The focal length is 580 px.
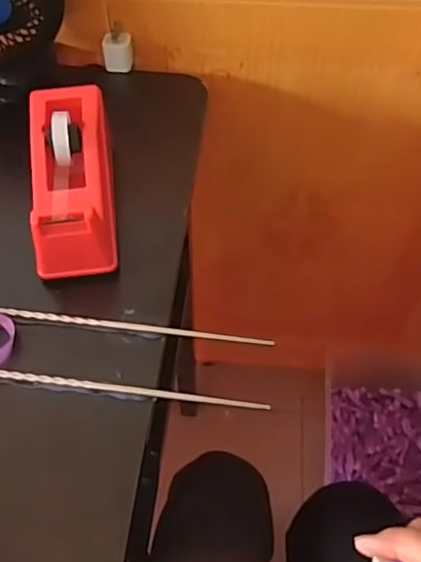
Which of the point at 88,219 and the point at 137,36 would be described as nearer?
the point at 88,219

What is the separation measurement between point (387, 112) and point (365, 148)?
0.064 m

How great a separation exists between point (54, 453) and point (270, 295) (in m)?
0.727

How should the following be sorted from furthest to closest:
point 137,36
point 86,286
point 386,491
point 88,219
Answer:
1. point 386,491
2. point 137,36
3. point 86,286
4. point 88,219

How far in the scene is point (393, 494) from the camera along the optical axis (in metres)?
1.049

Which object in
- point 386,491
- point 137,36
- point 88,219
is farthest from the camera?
point 386,491

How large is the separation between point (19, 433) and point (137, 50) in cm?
40.9

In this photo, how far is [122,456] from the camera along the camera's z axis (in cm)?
37.0

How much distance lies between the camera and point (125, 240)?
473 millimetres

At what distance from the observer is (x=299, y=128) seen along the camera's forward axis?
0.677 m

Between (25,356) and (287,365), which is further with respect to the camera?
(287,365)

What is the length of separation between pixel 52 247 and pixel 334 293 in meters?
0.716

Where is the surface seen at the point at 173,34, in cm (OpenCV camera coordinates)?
(-3.8, -25.3, 58.4)

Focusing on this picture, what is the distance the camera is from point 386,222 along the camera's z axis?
82.5 cm

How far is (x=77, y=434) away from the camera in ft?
1.243

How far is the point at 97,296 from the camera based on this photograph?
0.446 metres

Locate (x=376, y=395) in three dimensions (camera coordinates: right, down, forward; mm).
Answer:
(335, 230, 1182)

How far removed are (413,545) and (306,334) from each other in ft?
2.743

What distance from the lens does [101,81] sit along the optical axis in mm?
600

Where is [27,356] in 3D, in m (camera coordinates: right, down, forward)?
(-0.134, 0.055, 0.420)

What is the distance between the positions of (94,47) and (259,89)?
18.1cm

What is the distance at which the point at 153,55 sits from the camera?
60.2cm

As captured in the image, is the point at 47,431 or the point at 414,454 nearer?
the point at 47,431
